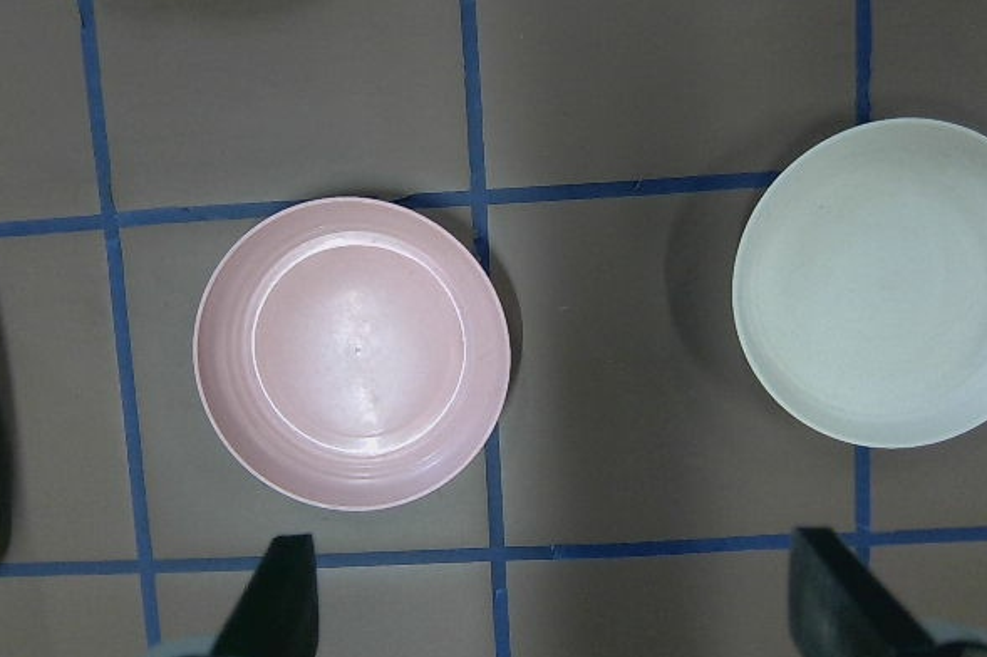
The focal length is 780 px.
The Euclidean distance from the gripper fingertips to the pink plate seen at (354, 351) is 36.8 cm.
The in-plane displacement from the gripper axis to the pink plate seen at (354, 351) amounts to 10.3 cm left and 3.6 cm down.
